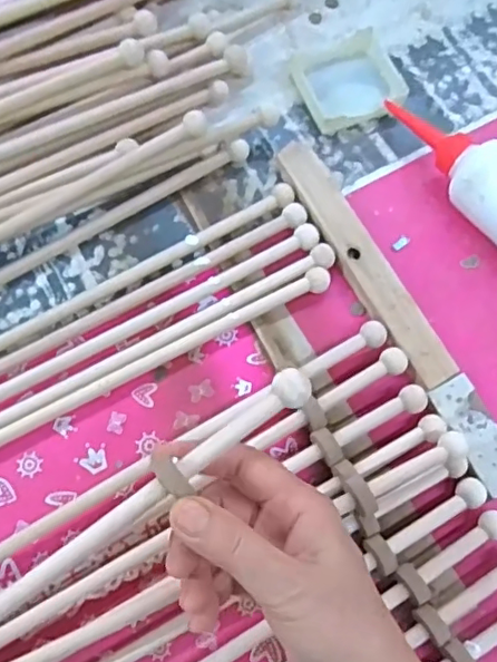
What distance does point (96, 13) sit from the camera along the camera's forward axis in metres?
0.499

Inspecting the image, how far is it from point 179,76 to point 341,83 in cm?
13.4

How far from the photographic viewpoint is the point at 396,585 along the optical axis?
0.383 metres

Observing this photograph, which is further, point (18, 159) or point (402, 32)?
point (402, 32)

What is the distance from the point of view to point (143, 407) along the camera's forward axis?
0.433m

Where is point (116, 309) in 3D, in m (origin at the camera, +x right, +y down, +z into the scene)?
(-0.096, -0.015, 0.458)

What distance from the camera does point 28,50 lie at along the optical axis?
1.584 feet

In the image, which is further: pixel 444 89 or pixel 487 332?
pixel 444 89

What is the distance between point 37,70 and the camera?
476mm

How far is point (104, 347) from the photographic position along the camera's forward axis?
1.464ft

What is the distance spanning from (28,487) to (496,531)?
305mm

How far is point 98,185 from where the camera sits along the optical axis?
19.10 inches

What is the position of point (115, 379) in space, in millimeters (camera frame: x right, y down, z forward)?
(-93, 34, 439)

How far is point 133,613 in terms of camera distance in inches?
15.07

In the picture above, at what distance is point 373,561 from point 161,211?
0.970 feet

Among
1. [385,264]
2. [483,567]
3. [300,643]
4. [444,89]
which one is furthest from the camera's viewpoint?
[444,89]

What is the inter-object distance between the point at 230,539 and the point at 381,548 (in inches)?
6.01

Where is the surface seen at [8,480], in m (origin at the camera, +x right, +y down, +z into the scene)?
(-0.160, 0.100, 0.412)

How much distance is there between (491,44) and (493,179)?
17.6 centimetres

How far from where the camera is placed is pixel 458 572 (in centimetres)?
40.2

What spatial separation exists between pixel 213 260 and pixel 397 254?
0.140m

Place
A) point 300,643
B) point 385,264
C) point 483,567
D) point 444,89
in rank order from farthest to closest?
point 444,89 → point 385,264 → point 483,567 → point 300,643

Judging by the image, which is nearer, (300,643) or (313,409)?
(300,643)
